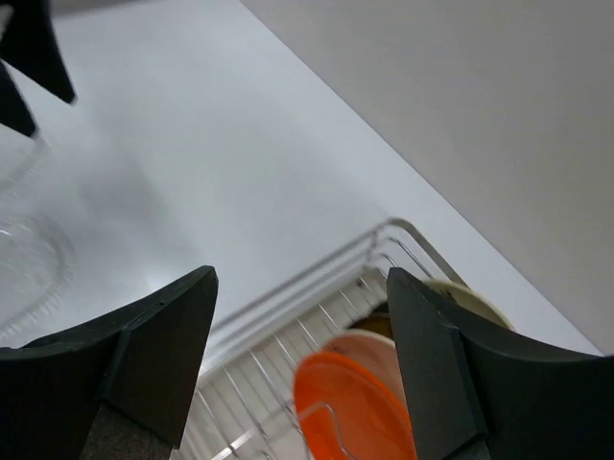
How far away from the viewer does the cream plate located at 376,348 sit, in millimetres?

It's about 302 millimetres away.

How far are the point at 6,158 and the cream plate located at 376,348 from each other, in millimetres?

Approximately 538 millimetres.

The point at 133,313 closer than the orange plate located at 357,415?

yep

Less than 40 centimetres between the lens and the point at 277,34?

nope

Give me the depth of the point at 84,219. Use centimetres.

Depth: 47.4 centimetres.

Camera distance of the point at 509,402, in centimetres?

5.6 centimetres.

